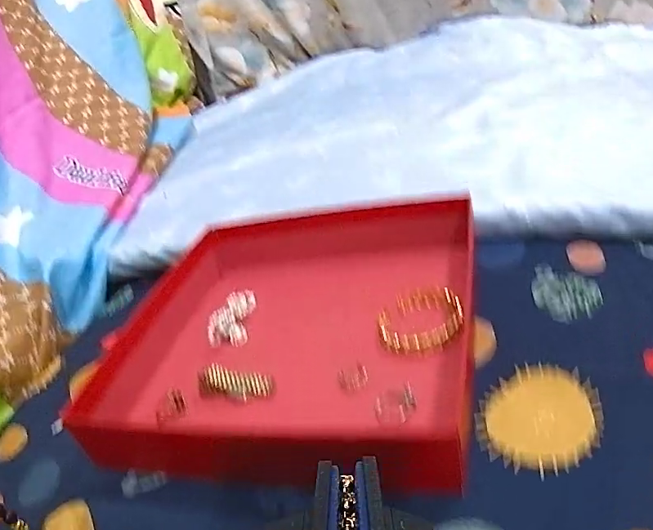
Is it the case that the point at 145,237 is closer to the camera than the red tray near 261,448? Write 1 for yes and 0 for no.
0
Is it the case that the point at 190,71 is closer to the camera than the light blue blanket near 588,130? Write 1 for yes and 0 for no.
0
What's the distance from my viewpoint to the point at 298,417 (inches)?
Depth: 11.8 in.
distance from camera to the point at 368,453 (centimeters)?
Estimated at 21.5 cm.
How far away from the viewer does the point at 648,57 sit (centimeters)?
It's about 79.5 cm away.
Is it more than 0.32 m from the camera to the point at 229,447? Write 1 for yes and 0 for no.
0
